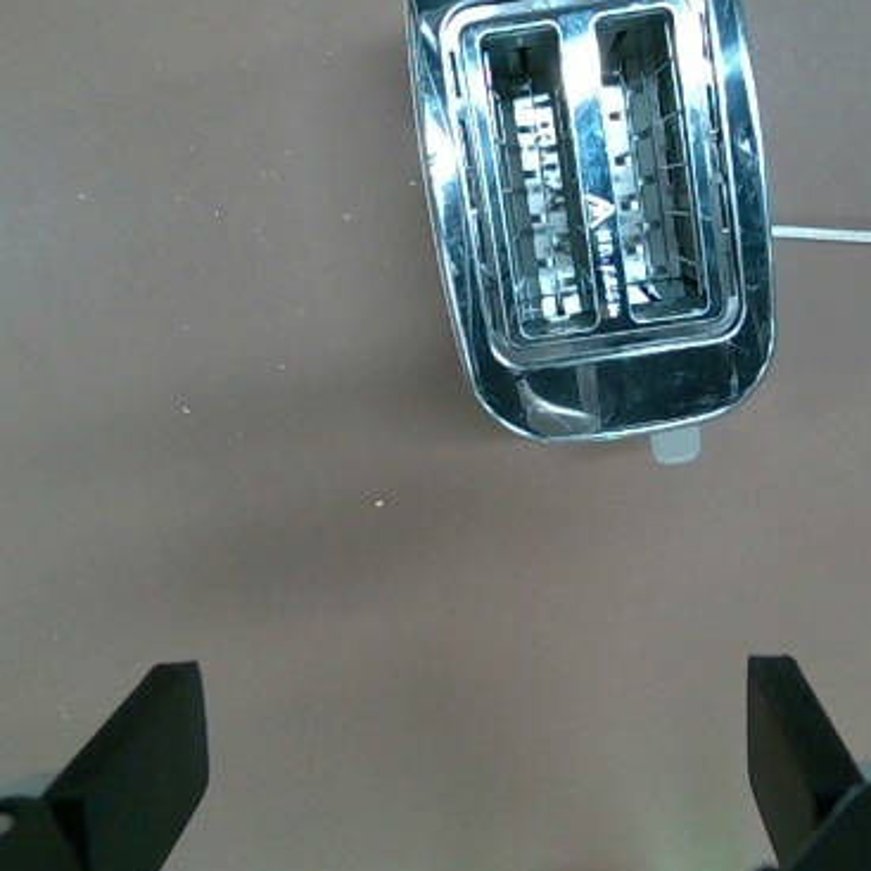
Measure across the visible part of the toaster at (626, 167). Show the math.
True size: about 15.5 cm
Edges: (427, 194), (761, 149)
Apparent size = sqrt((761 - 427)^2 + (194 - 149)^2) = 337 px
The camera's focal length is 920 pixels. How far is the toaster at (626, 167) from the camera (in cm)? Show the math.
Depth = focal length * true size / apparent size = 920 * 15.5 / 337 = 42.3 cm
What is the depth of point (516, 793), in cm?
66.8
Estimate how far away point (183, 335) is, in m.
0.62
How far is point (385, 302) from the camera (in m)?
0.61
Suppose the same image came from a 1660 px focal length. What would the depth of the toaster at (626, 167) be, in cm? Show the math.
Depth = focal length * true size / apparent size = 1660 * 15.5 / 337 = 76.4 cm
